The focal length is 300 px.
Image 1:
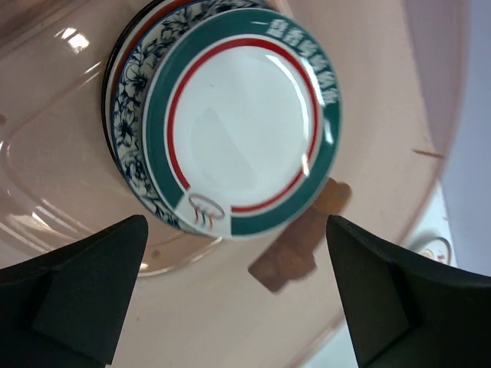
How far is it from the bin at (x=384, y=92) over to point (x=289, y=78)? Approximately 20.6 centimetres.
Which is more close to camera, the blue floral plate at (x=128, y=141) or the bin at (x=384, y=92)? The blue floral plate is closer to the camera.
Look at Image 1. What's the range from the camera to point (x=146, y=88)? Estimated at 22.5 centimetres.
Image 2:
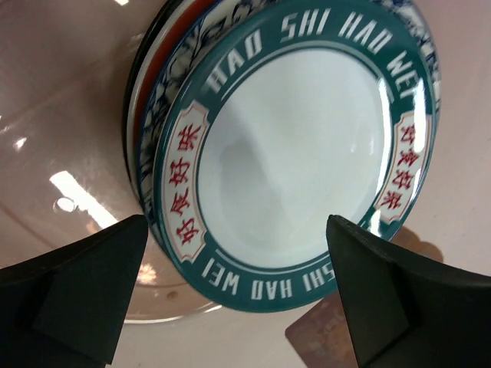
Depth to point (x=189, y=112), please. Its depth is about 14.3 centimetres.
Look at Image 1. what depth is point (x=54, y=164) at Its depth is about 24.9 centimetres.
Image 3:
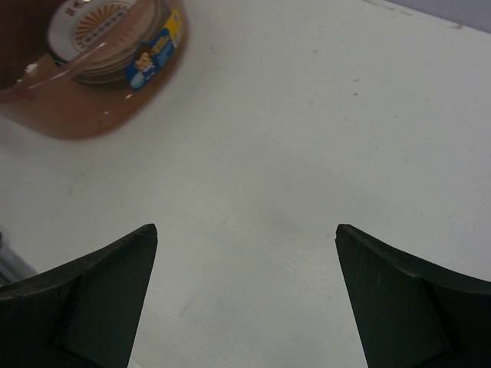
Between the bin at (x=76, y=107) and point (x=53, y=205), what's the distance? The distance is about 16.0 centimetres.
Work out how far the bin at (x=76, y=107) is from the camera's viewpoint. About 42.5 centimetres.
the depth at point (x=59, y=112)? 41.9 centimetres or so.
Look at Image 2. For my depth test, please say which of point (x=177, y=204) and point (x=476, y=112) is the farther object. The farther one is point (x=476, y=112).
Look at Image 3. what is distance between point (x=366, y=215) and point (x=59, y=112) They're about 44.8 centimetres apart.
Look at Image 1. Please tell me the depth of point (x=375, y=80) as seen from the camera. Around 40.9 centimetres.
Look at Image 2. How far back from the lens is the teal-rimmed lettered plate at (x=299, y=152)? Roughly 19.8 centimetres from the viewpoint.
